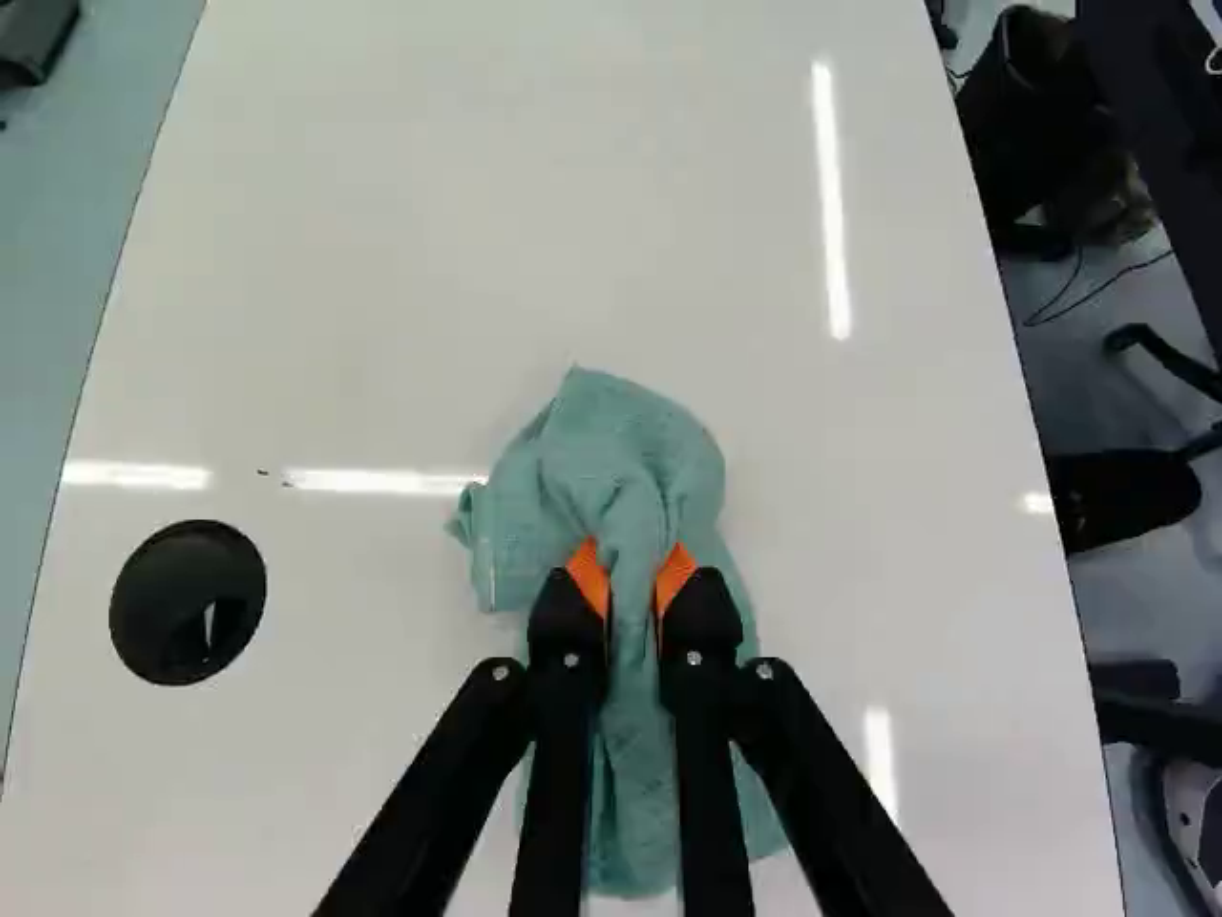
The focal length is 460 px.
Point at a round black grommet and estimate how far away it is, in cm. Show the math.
Location: (188, 602)
Opposite edges: (188, 520), (188, 684)
Size in the image = 684 − 520 = 164 px
Real size ≈ 9.1 cm
Distance = focal length × real size / size in the image = 460 × 9.1 / 164 = 25.5 cm
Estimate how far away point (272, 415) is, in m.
0.28
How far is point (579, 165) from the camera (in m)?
0.32
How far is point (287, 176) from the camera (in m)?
0.32
